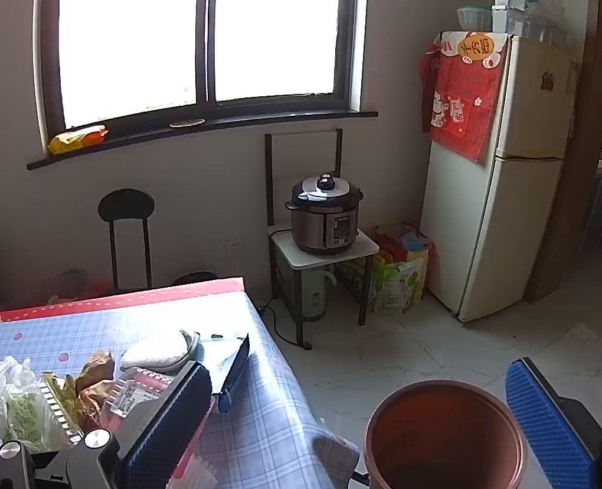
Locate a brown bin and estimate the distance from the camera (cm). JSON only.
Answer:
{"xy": [444, 459], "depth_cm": 58.0}

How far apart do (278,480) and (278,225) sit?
139.6cm

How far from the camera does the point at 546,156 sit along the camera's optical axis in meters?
1.316

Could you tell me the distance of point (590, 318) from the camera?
1602 mm

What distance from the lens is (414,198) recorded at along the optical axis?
195.0cm

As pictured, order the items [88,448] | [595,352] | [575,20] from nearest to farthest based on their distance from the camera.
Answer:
[88,448] < [575,20] < [595,352]

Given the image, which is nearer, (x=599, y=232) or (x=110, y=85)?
(x=110, y=85)

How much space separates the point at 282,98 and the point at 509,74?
1.006m

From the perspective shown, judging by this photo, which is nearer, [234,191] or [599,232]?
[234,191]

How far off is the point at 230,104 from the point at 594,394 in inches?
84.46

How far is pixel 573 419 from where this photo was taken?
65mm

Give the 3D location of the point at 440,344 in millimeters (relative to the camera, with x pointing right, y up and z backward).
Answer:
(647, -469, -1572)

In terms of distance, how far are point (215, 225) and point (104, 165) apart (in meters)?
0.583

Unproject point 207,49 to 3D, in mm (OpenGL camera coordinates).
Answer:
(-428, 830, -1374)

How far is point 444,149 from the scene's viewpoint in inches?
61.77

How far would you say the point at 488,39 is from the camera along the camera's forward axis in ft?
3.757

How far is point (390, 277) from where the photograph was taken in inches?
65.66

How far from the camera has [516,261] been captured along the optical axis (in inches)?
62.08
